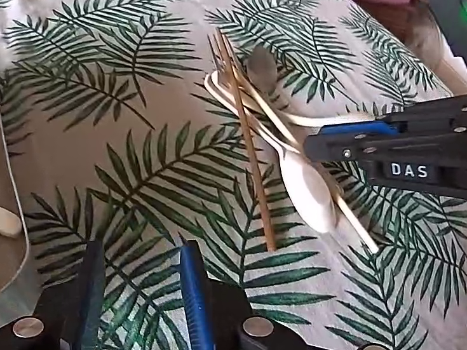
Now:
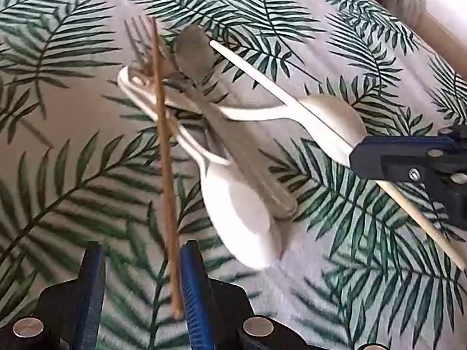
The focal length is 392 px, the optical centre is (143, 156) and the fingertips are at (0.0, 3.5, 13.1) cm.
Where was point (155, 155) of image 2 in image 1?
[236, 143]
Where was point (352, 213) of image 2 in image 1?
[383, 204]
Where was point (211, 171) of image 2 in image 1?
[288, 155]
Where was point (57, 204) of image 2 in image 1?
[161, 171]
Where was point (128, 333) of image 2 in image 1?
[224, 272]
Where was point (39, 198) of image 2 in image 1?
[146, 165]
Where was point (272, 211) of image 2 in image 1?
[331, 191]
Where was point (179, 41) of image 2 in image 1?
[250, 59]
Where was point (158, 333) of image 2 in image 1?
[245, 274]
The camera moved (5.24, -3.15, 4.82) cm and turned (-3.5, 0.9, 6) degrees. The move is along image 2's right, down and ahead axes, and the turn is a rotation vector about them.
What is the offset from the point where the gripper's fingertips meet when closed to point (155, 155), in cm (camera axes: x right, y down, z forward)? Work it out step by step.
Same point in image 1: (236, 143)
Lens distortion: small
Corrected for the turn = (236, 143) rotated by (3.5, -0.9, -6) degrees = (227, 110)
Parallax in x = 227 − 155 = 72 px
Pixels from centre = 227 − 143 = 84 px
Depth = (focal length × move right − pixels from centre × move ahead) / parallax = (392 × 5.24 − 84 × 4.82) / 72 = (2054.08 − 404.88) / 72 = 1649.2 / 72 = 22.9 cm
Right of the camera = (x − centre x) × depth / focal length = (155 − 143) × 22.9 / 392 = 0.7 cm
Down from the camera = (y − centre y) × depth / focal length = (155 − 156) × 22.9 / 392 = -0.1 cm
Offset = (right, down, depth) − fingertips = (0.7, -0.1, 22.9) − (0.0, 3.5, 13.1) = (0.7, -3.6, 9.8) cm
Would closing now pinch that exact spot? no
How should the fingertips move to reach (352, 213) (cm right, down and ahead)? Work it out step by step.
Same point in image 1: (383, 204)
Lens distortion: significant, but it mostly cancels in the depth
Corrected for the turn = (383, 204) rotated by (3.5, -0.9, -6) degrees = (376, 155)
Parallax in y = 155 − 213 = -58 px
Pixels from centre = 155 − 156 = -1 px
Depth = (focal length × move down − pixels from centre × move ahead) / parallax = (392 × (-3.15) − (-1) × 4.82) / (-58) = (-1234.8 − (-4.82)) / (-58) = -1229.98 / (-58) = 21.2 cm
Right of the camera ≈ 12.7 cm
Down from the camera ≈ 3.5 cm
Offset = (right, down, depth) − fingertips = (12.7, 3.5, 21.2) − (0.0, 3.5, 13.1) = (12.7, 0.0, 8.1) cm
Would closing now pinch that exact spot? no
